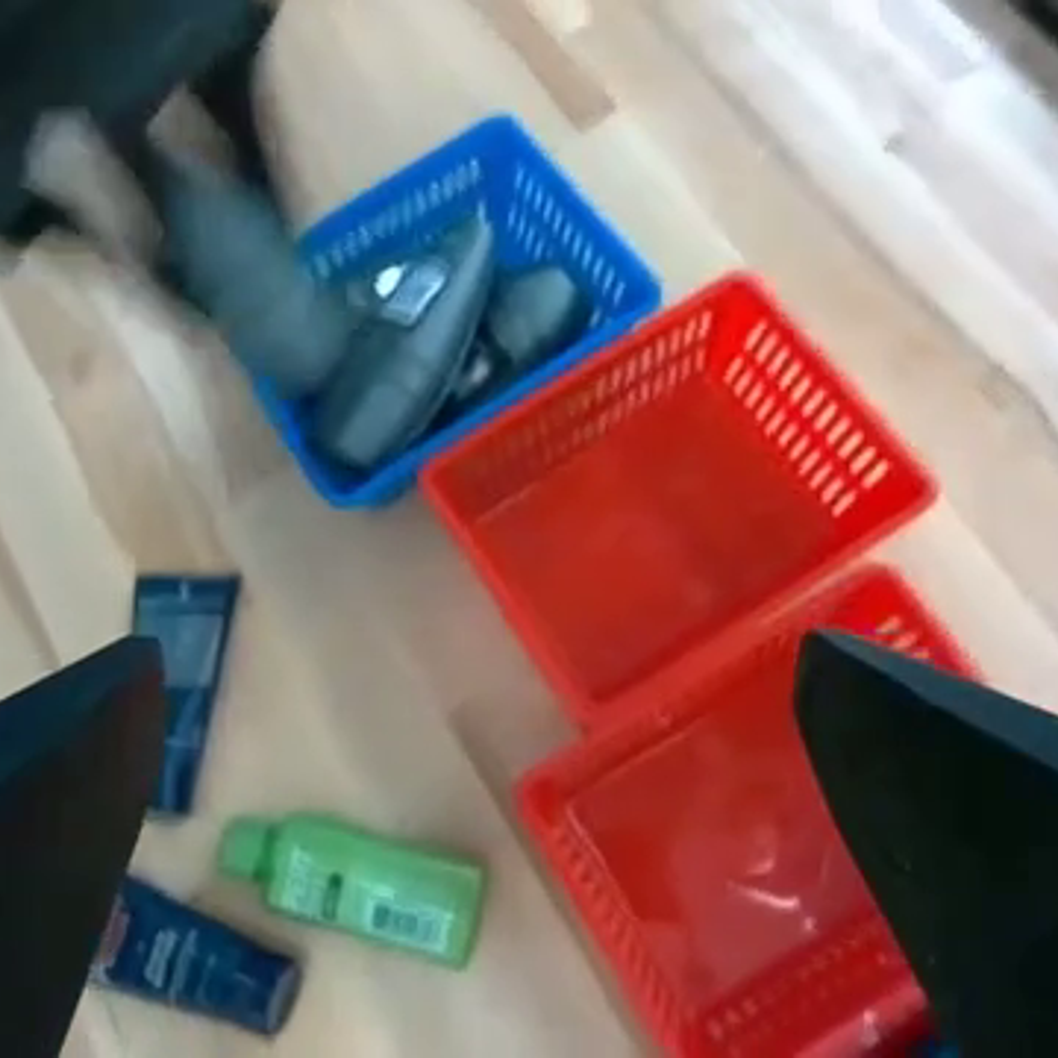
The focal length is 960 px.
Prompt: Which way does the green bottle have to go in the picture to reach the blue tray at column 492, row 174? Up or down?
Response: up

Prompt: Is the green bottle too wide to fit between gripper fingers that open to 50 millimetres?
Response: No

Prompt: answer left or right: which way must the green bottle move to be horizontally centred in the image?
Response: right

